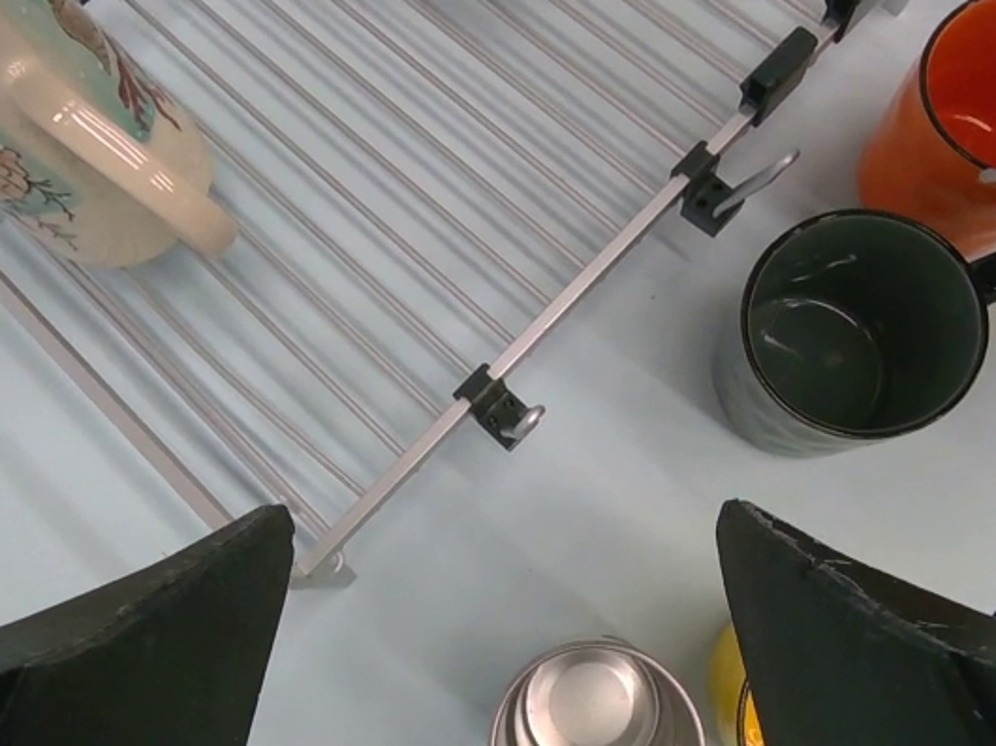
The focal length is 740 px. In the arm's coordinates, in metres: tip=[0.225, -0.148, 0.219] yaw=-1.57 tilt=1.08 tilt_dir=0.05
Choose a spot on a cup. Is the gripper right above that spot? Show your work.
Cup: pixel (27, 102)
Going straight down, the gripper lands at: (554, 557)
Error right in the image ~ -0.172 m
Error up in the image ~ 0.152 m
Image right, in the arm's axes = (cos(yaw), sin(yaw)) = (cos(-1.57), sin(-1.57)) = (0.001, -1.000)
Image up, in the arm's axes = (-sin(yaw), cos(yaw)) = (1.000, 0.001)
Move = error right * image right + error up * image up = -0.172 * (0.001, -1.000) + 0.152 * (1.000, 0.001) = (0.152, 0.172) m
Goal = tip + move = (0.225, -0.148) + (0.152, 0.172) = (0.377, 0.024) m
Length of the move = sqrt(0.152**2 + 0.172**2) = 0.230 m
Lined up (within 0.02 m)? 0.230 >= 0.02, so no
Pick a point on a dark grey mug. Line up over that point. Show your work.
Dark grey mug: pixel (857, 337)
Going straight down, the gripper lands at: (554, 557)
Error right in the image ~ 0.147 m
Error up in the image ~ 0.101 m
Image right, in the arm's axes = (cos(yaw), sin(yaw)) = (cos(-1.57), sin(-1.57)) = (0.001, -1.000)
Image up, in the arm's axes = (-sin(yaw), cos(yaw)) = (1.000, 0.001)
Move = error right * image right + error up * image up = 0.147 * (0.001, -1.000) + 0.101 * (1.000, 0.001) = (0.101, -0.147) m
Goal = tip + move = (0.225, -0.148) + (0.101, -0.147) = (0.326, -0.295) m
Length of the move = sqrt(0.101**2 + (-0.147)**2) = 0.178 m
Lined up before the move (within 0.02 m)? 0.178 >= 0.02, so no
